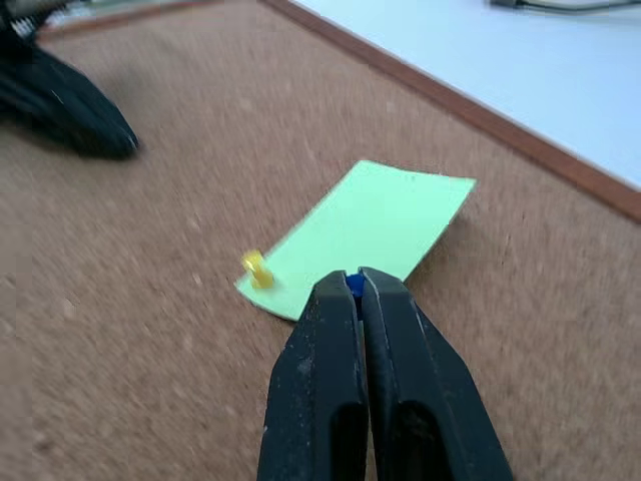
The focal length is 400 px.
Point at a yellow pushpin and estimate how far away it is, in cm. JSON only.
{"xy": [257, 272], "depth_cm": 12.4}
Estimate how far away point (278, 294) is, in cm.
12.7
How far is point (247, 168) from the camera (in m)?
0.168
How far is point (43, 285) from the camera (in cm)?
12.9
